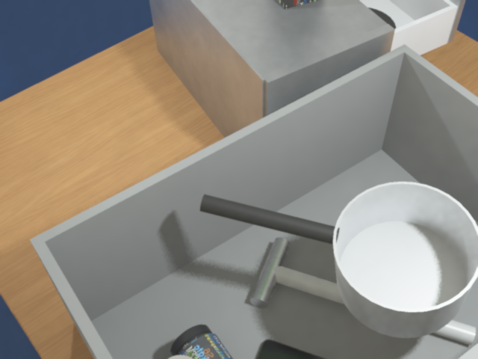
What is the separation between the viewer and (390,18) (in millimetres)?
1065

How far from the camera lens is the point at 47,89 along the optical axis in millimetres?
1201

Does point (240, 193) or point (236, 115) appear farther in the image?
point (236, 115)

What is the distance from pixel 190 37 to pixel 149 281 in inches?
16.55

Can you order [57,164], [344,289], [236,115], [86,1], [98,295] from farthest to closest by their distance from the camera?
[86,1] → [57,164] → [236,115] → [98,295] → [344,289]

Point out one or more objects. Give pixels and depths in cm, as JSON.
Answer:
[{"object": "pot", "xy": [389, 253], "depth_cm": 81.1}]

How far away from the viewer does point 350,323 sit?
34.34 inches

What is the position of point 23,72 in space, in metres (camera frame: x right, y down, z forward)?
(-0.795, -0.393, 2.256)

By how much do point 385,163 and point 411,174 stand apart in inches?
1.95

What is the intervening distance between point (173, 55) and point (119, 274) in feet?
1.63

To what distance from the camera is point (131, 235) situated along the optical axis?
0.81 m

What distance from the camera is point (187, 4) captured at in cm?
99.4

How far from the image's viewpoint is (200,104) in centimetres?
115.4

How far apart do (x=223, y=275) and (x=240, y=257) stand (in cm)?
4.0

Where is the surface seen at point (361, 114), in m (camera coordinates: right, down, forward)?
(0.190, -0.102, 0.953)

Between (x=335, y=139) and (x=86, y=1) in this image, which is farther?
(x=86, y=1)

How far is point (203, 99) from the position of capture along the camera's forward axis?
1124mm

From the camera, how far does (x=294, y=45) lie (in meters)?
0.90
